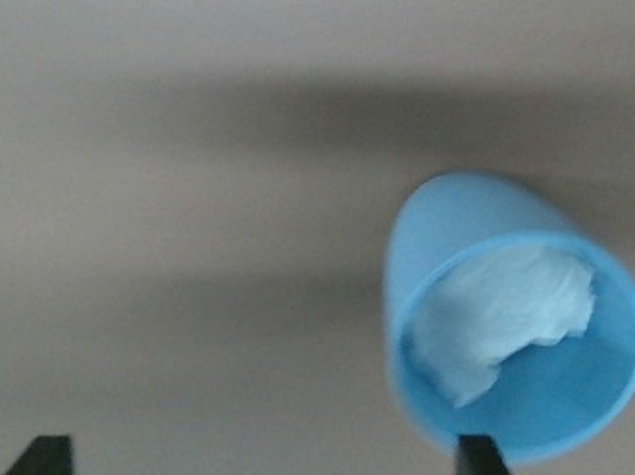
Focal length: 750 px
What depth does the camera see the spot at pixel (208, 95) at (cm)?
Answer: From the lens, the spot at pixel (208, 95) is about 29.9 centimetres away.
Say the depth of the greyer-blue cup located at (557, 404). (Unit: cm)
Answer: In this image, the depth of the greyer-blue cup located at (557, 404) is roughly 26.2 centimetres.
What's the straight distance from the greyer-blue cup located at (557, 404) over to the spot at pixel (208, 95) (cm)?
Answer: Measured in 3D, the distance from the greyer-blue cup located at (557, 404) to the spot at pixel (208, 95) is 17.5 centimetres.
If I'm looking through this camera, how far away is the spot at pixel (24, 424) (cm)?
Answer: The spot at pixel (24, 424) appears at a camera distance of 35.7 centimetres.
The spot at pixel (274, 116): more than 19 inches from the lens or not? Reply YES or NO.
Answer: NO
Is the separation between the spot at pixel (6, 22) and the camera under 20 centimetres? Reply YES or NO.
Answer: NO
